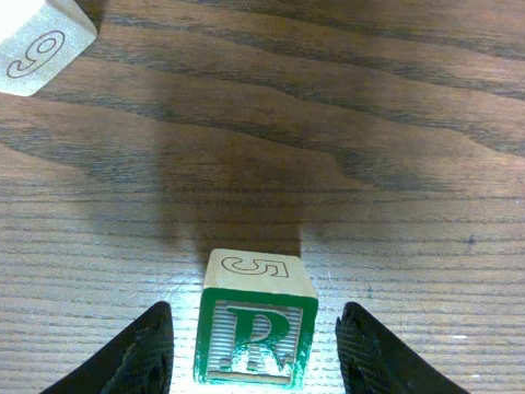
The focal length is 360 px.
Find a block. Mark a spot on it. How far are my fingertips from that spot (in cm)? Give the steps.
Where the fingertips would meet: at (249, 323), depth ≈ 9.5 cm
Block: at (258, 308), depth ≈ 8.8 cm
Forward = object depth − fingertip depth = 8.8 − 9.5 = -0.7 cm
Right of the fingertips ≈ 0.2 cm
Down from the fingertips ≈ -0.6 cm
Total distance = √(forward² + right² + down²) = √((-0.7)² + 0.2² + (-0.6)²) = 0.9 cm
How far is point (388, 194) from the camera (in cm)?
11.6
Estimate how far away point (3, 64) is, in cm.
8.4
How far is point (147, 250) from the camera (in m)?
0.117
